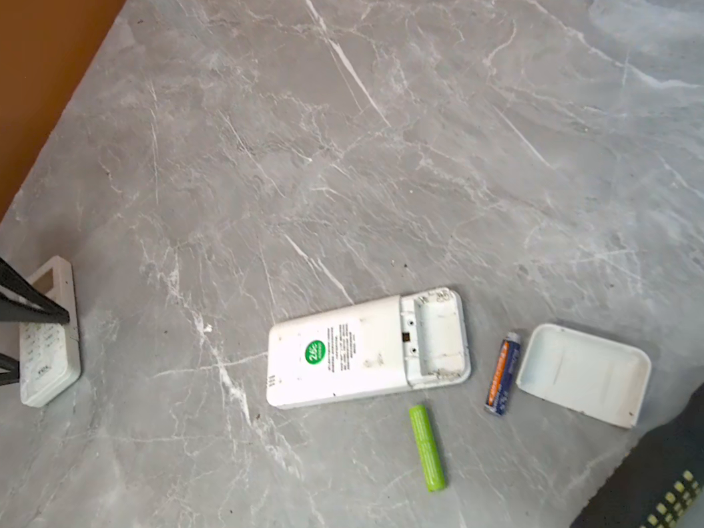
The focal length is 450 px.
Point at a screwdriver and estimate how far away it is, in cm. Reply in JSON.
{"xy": [637, 506], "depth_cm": 18.0}
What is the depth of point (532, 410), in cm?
23.7
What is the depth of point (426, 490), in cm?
24.5
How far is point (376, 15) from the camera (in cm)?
41.0
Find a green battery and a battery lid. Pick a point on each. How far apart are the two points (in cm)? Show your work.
Green battery: at (424, 434), depth ~ 24.7 cm
Battery lid: at (579, 370), depth ~ 23.1 cm
Offset across the image ~ 8.5 cm
Depth offset = 24.7 - 23.1 = 1.6 cm
Distance = sqrt(offset across the image**2 + depth offset**2) = sqrt(8.5**2 + 1.6**2) = 8.6 cm
